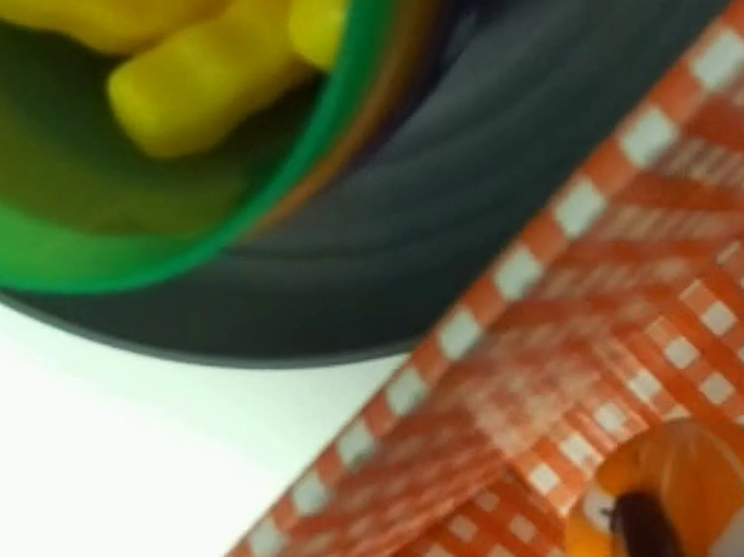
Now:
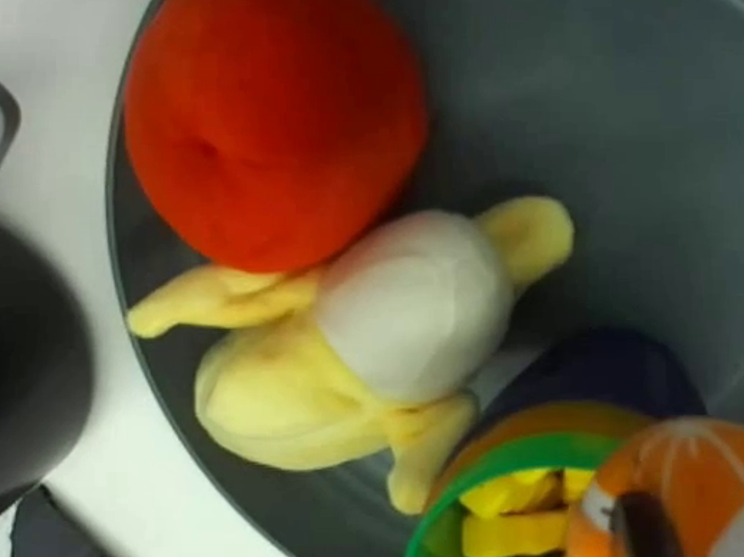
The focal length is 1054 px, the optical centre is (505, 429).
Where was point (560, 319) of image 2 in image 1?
out of view
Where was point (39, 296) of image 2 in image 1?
out of view
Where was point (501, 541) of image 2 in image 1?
out of view
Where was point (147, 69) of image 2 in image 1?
out of view
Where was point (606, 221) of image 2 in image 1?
out of view
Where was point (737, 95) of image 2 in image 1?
out of view
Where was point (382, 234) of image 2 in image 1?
out of view
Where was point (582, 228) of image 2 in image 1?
out of view
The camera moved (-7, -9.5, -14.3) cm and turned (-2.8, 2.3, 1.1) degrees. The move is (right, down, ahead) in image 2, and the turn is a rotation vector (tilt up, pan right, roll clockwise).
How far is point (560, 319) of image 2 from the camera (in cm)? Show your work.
In image 1: out of view, so can't triangulate
Depth ~ 33.1 cm
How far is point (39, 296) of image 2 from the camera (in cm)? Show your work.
In image 1: out of view, so can't triangulate
Depth ~ 35.3 cm
